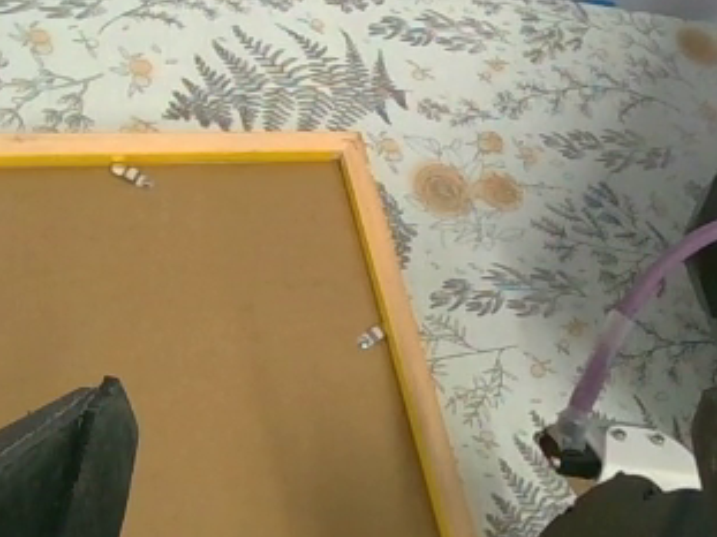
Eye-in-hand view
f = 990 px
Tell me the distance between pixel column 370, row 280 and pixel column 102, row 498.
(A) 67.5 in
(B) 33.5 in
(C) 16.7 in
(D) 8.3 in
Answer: (C) 16.7 in
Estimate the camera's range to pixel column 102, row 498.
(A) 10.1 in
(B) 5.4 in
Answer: (B) 5.4 in
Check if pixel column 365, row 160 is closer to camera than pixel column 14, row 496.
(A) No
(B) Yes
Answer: (A) No
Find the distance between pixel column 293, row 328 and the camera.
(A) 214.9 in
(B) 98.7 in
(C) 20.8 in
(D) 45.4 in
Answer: (C) 20.8 in
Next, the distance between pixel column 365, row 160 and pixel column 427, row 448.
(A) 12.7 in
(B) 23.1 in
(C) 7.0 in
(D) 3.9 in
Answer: (C) 7.0 in
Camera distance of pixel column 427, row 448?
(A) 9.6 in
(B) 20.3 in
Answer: (B) 20.3 in
